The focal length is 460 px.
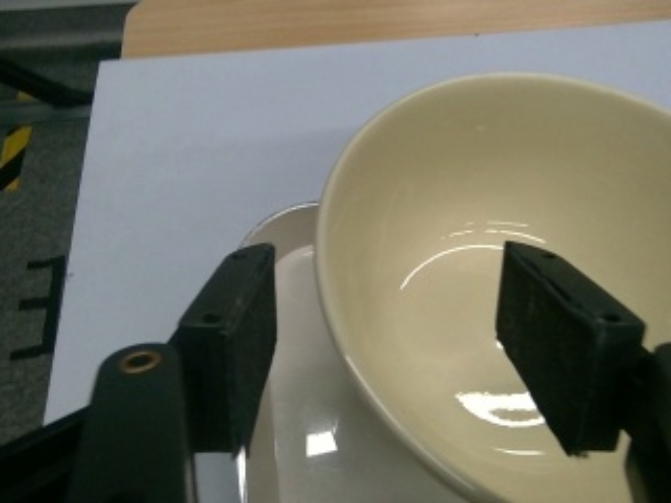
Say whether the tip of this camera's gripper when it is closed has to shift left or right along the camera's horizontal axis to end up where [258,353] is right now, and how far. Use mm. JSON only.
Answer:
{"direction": "left", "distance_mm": 25}

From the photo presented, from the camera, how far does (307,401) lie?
0.15 meters

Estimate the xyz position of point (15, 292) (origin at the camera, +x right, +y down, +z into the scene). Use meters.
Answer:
(-0.606, 0.078, 0.866)

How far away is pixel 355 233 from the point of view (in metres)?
0.12

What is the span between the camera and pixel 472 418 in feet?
0.48

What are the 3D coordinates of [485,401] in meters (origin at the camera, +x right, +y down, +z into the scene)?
(0.050, 0.050, 0.149)

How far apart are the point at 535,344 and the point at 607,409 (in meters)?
0.02

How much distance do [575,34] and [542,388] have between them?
251 millimetres

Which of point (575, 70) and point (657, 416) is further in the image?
point (575, 70)

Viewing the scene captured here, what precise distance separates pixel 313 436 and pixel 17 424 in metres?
0.83

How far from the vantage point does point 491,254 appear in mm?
165

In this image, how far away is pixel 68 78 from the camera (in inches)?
46.08

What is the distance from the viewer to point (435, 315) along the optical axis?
163 millimetres

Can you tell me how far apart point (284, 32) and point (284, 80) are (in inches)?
2.94

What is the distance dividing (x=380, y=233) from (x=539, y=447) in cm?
8.4

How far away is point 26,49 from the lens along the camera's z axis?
121.8 cm

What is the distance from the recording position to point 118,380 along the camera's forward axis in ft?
0.20

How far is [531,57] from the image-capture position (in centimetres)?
24.5

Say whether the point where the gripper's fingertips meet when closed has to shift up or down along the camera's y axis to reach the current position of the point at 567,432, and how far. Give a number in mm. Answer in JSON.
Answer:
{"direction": "down", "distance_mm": 23}

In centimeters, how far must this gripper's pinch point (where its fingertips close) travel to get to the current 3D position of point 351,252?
1.4

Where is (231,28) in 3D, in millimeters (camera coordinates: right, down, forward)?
(-65, -140, 286)

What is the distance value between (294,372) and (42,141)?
1160 millimetres

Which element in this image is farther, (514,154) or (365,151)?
(514,154)

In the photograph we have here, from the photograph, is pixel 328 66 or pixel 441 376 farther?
pixel 328 66

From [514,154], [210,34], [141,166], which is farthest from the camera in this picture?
[210,34]

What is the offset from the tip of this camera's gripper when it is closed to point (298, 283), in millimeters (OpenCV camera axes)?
(-25, 5, 56)

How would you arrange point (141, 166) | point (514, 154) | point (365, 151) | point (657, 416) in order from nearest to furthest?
point (657, 416) → point (365, 151) → point (514, 154) → point (141, 166)
